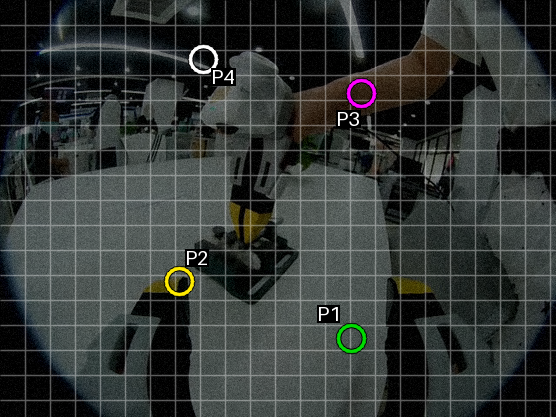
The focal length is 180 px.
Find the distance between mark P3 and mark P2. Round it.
10 inches
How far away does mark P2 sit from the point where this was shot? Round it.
3 inches
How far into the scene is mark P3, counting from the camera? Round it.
7 inches
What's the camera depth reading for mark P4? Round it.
121 inches
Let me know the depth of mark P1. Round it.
7 inches
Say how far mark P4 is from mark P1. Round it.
199 inches
